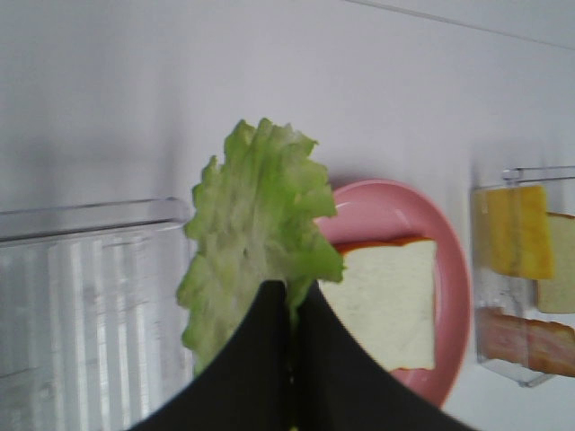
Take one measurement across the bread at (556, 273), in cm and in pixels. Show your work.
True size ~ 10.4 cm
Edges: (556, 214), (556, 312)
Size in the image = 312 - 214 = 98 px
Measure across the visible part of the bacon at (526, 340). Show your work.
True size ~ 4.1 cm
Edges: (521, 363), (531, 319)
Size in the image = sqrt((531 - 521)**2 + (363 - 319)**2) = 45 px
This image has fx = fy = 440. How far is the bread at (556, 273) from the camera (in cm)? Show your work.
Depth = focal length * true size / size in the image = 440 * 10.4 / 98 = 46.7 cm
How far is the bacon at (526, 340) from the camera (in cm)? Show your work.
Depth = focal length * true size / size in the image = 440 * 4.1 / 45 = 40.1 cm
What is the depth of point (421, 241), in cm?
36.6
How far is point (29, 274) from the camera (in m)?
0.240
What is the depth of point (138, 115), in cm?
27.4
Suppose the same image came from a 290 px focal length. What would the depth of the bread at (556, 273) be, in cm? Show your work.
Depth = focal length * true size / size in the image = 290 * 10.4 / 98 = 30.8 cm
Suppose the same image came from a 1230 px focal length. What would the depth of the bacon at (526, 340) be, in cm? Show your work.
Depth = focal length * true size / size in the image = 1230 * 4.1 / 45 = 112.1 cm
